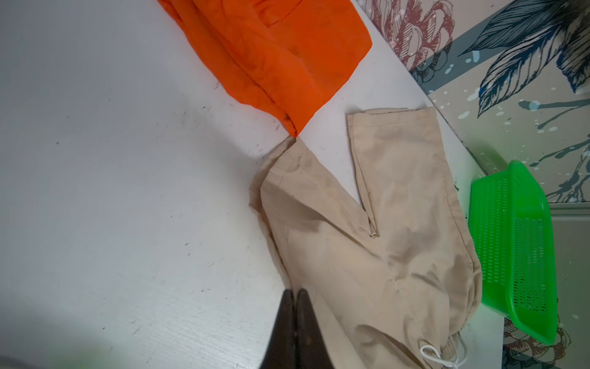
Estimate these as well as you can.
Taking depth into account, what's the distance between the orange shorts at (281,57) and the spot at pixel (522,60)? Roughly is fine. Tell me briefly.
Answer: Looks like 553 mm.
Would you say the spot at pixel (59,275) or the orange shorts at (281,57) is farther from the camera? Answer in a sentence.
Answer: The orange shorts at (281,57) are farther.
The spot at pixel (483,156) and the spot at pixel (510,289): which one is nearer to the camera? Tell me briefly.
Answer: Looks like the spot at pixel (510,289).
